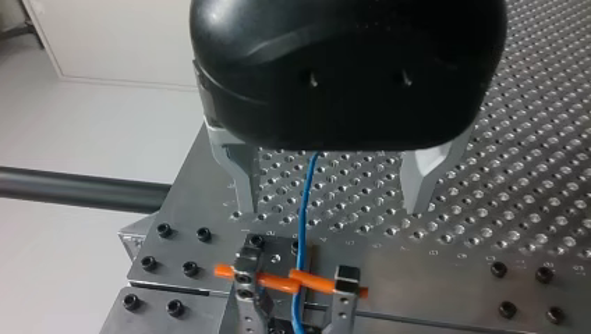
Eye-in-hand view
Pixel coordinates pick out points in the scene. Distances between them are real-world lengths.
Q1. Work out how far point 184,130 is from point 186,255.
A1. Approximately 120.6 centimeters.

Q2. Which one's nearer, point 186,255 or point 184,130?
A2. Point 186,255.

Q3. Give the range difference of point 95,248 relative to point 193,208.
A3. Approximately 79.9 centimeters.

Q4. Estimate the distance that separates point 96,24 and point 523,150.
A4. Approximately 148.7 centimeters.

